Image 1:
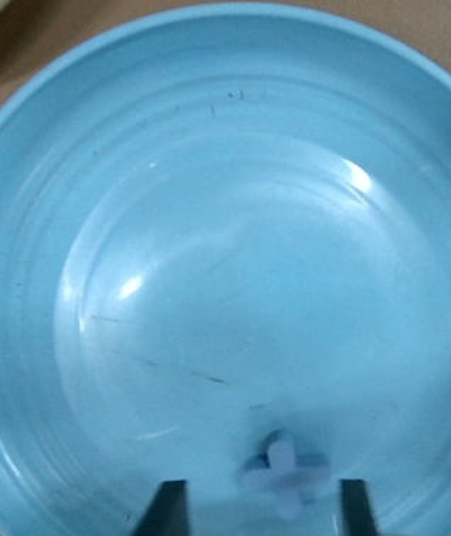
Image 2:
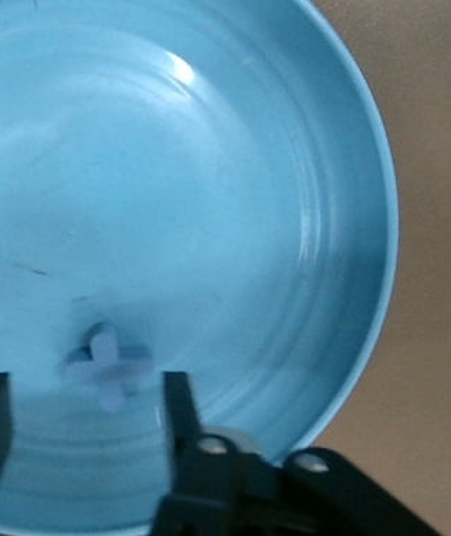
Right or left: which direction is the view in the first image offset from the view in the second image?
Left
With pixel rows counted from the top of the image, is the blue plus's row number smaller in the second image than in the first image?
Yes
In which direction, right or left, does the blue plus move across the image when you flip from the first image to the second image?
Left
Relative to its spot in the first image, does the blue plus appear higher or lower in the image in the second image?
Higher
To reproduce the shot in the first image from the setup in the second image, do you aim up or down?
Up
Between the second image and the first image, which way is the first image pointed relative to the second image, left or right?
Left
